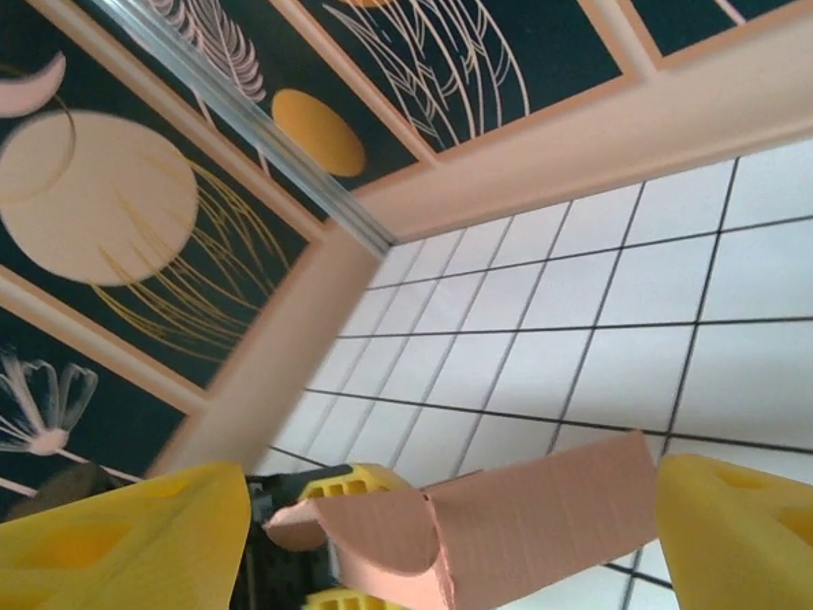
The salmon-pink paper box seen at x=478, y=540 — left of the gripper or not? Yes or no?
no
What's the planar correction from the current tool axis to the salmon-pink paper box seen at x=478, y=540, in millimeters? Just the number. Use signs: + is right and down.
(12, 85)
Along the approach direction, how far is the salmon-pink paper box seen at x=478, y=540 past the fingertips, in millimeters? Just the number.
56
